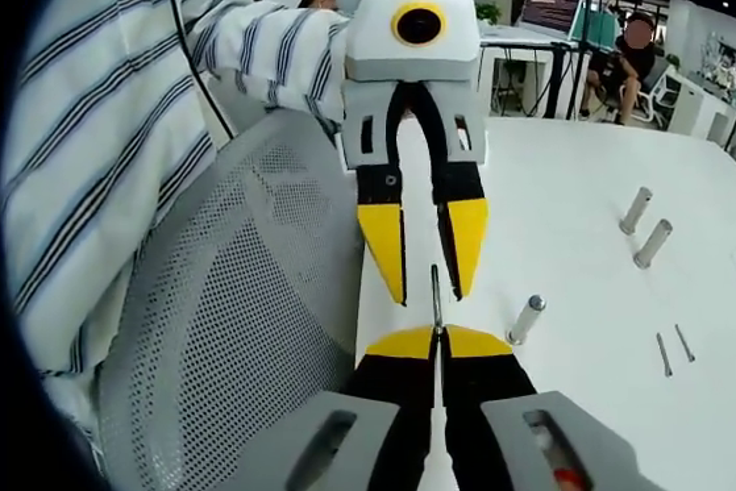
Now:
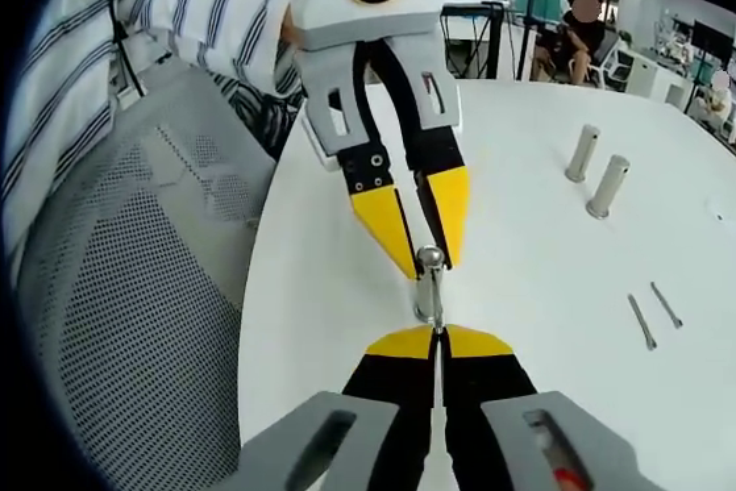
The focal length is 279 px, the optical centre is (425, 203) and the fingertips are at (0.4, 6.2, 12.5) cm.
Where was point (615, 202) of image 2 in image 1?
[657, 256]
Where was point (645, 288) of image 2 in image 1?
[670, 329]
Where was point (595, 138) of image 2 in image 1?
[648, 200]
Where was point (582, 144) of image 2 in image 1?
[636, 204]
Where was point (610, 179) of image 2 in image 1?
[656, 237]
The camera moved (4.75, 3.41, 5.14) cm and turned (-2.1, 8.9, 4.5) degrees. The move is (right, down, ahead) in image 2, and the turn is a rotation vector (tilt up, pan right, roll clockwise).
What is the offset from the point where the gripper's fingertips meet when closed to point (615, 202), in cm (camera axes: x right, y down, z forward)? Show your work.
Match in image 1: (657, 256)
Lens distortion: too large to triangulate
Estimated depth: about 26.4 cm
Right of the camera: about 21.7 cm
Down from the camera: about -0.1 cm
Offset = (right, down, depth) - fingertips = (21.7, -0.1, 26.4) - (0.4, 6.2, 12.5) = (21.3, -6.3, 13.9) cm
Is that point where the fingertips would close? no
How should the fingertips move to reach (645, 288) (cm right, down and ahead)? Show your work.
Match in image 1: (670, 329)
Lens distortion: too large to triangulate
Estimated depth: about 17.8 cm
Right of the camera: about 19.3 cm
Down from the camera: about 7.5 cm
Offset = (right, down, depth) - fingertips = (19.3, 7.5, 17.8) - (0.4, 6.2, 12.5) = (18.9, 1.3, 5.3) cm
Is that point where the fingertips would close? no
